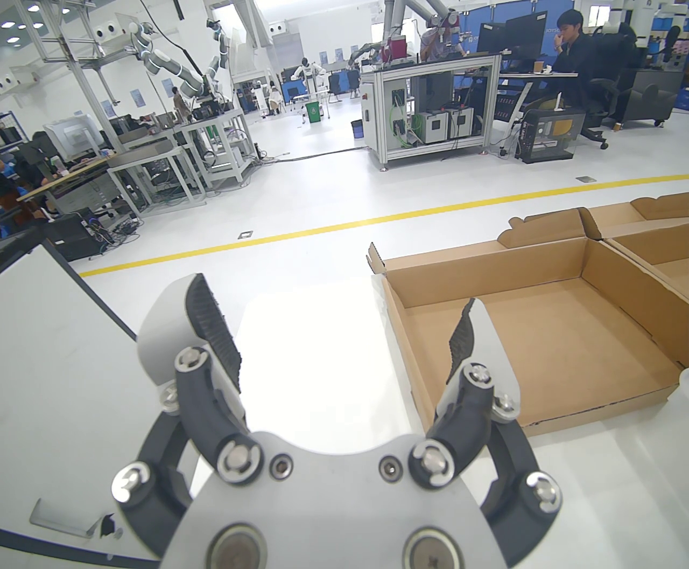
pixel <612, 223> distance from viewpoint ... 539 millimetres
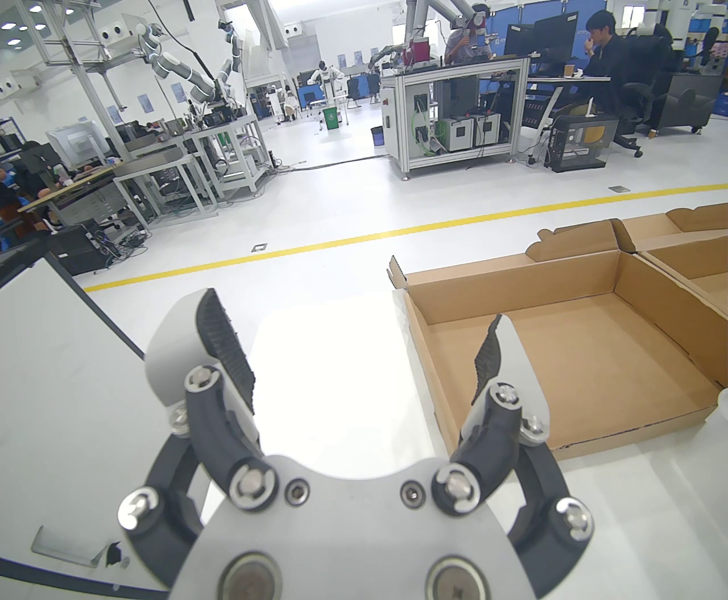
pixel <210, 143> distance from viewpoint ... 3405 millimetres
